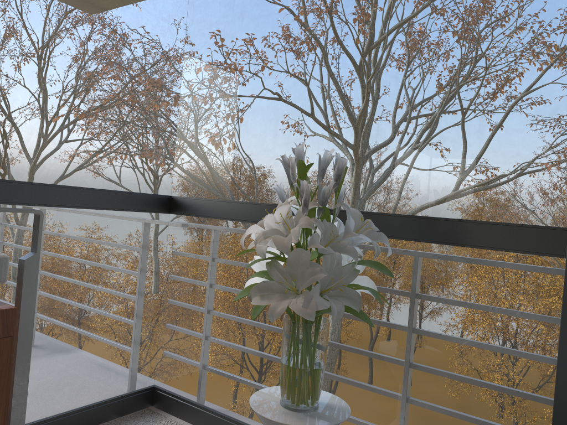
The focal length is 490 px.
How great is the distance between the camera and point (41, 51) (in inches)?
750

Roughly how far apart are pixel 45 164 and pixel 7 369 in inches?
126

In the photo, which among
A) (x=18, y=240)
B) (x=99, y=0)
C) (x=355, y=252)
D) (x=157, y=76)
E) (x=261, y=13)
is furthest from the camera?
(x=18, y=240)

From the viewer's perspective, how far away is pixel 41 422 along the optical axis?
2.03 meters

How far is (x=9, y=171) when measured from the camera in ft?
61.8

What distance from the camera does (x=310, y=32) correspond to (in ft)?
40.7

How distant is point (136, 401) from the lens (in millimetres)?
2427

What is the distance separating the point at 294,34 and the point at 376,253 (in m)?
3.68

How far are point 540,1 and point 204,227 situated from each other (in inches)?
200

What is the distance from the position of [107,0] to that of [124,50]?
3.35 m

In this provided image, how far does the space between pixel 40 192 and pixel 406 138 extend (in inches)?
109

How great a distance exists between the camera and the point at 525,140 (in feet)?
10.9

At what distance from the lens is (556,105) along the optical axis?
10.7ft

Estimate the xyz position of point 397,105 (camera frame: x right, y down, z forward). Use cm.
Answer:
(344, -307, 1482)

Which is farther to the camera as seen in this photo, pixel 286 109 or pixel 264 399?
pixel 286 109

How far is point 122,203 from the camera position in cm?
228

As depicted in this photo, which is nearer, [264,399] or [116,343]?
[264,399]

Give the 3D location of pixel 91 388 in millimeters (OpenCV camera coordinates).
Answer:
(-2567, 2418, 6570)

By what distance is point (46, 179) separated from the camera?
4.24 m

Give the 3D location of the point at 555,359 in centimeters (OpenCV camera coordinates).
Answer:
(243, 136, 439)

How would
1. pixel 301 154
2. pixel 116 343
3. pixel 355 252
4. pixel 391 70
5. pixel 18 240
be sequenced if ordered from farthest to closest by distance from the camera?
pixel 18 240, pixel 116 343, pixel 391 70, pixel 301 154, pixel 355 252

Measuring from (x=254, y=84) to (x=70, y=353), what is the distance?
4614 mm

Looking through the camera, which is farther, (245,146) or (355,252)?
(245,146)
